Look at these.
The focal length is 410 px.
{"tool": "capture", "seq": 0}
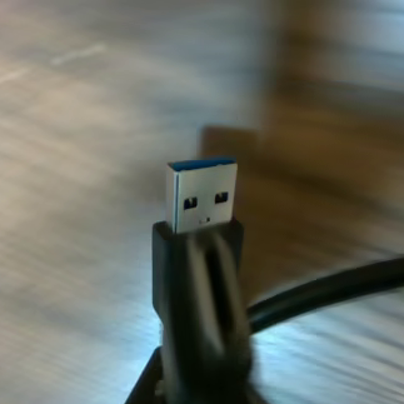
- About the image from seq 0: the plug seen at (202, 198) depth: 3.2 inches
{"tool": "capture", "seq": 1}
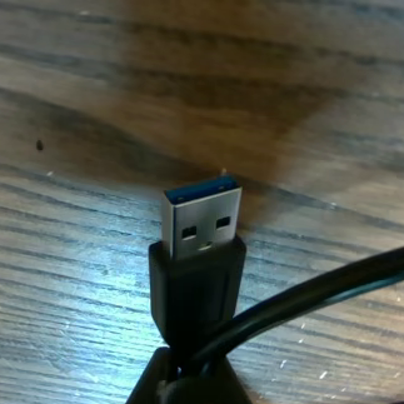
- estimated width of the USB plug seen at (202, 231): 0.7 inches
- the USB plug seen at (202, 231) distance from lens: 3.1 inches
